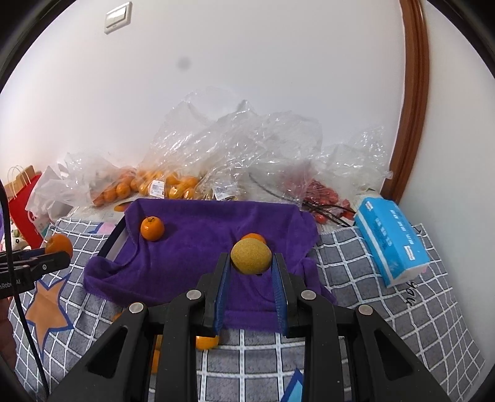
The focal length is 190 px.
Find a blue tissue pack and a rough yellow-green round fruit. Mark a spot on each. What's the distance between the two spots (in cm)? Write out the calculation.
Blue tissue pack: at (393, 241), depth ≈ 22.5 cm
Rough yellow-green round fruit: at (251, 257), depth ≈ 11.3 cm
Offset in the image plane ≈ 21.3 cm
Depth offset = 22.5 − 11.3 = 11.2 cm
Total distance = √(offset in the image plane² + depth offset²) = √(21.3² + 11.2²) = 24.1 cm
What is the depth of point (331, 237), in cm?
31.4
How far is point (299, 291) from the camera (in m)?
0.080
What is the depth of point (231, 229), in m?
0.325
